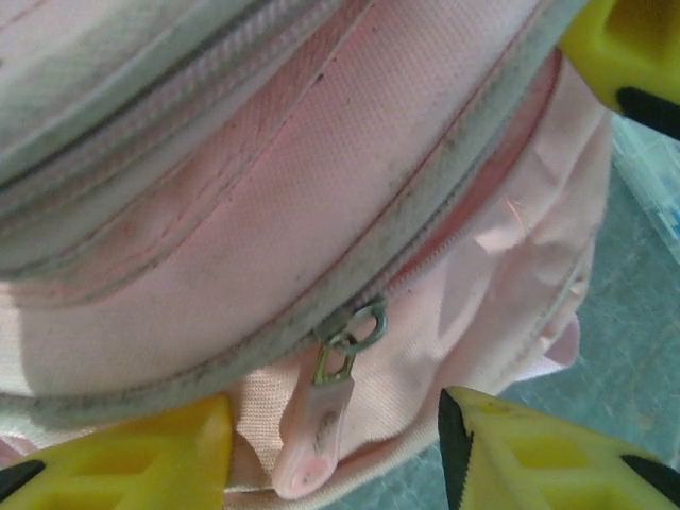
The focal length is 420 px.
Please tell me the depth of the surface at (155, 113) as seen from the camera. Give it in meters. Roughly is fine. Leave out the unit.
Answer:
0.05
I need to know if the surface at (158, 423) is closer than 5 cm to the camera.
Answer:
No.
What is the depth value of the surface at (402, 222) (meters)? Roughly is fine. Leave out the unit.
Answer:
0.07
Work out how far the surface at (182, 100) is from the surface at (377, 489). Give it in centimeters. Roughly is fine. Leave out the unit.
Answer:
18
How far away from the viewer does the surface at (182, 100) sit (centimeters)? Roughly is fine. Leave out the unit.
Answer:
5
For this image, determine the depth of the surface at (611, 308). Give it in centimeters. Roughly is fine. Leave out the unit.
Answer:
24
